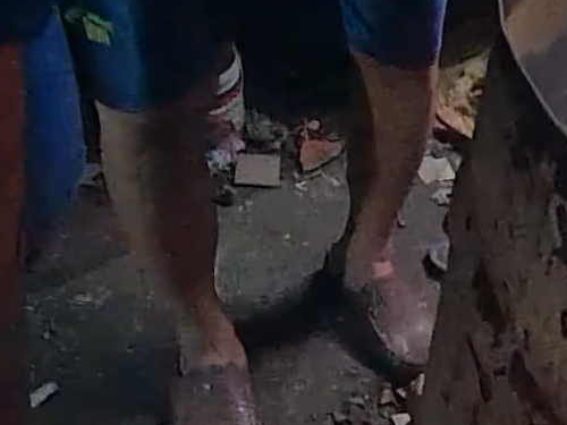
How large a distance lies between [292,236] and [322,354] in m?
0.33

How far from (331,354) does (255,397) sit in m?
0.16

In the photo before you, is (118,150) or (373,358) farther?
(373,358)

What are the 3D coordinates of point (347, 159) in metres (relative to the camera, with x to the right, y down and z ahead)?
(0.132, -0.110, 1.345)

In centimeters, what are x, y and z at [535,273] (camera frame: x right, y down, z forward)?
(9.1, 2.2, 23.4)

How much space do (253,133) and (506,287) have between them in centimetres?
111.1

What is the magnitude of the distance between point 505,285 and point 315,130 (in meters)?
1.12

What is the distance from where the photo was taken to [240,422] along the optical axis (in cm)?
79.8

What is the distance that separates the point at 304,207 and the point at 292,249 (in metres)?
0.10

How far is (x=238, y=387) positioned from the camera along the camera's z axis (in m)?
0.82

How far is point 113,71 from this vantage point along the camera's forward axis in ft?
2.13

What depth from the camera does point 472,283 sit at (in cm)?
30.5

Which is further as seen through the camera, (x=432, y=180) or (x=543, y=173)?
(x=432, y=180)

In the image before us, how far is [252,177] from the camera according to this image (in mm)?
1285

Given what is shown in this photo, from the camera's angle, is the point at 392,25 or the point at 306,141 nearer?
the point at 392,25

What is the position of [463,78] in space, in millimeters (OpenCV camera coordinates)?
(402, -299, 1460)

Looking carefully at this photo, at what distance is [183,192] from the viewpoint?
28.48 inches

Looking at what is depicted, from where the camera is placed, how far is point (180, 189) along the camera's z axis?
2.359ft

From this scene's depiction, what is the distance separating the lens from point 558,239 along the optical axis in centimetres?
21.5

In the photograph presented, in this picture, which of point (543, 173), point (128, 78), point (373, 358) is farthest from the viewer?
point (373, 358)

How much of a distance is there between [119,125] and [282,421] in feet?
1.45

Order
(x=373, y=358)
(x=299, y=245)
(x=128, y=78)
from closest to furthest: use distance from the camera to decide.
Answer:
(x=128, y=78) → (x=373, y=358) → (x=299, y=245)

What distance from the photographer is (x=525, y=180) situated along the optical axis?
9.30 inches
